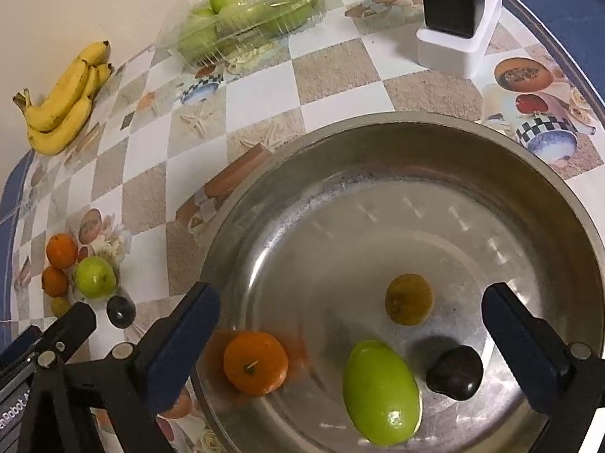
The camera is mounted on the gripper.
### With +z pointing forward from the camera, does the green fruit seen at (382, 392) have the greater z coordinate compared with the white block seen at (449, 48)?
No.

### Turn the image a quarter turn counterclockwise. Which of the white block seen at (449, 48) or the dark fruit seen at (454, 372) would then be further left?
The white block.

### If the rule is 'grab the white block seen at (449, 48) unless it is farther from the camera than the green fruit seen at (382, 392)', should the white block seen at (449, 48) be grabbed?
No.

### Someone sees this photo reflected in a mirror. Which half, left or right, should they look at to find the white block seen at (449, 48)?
Left.

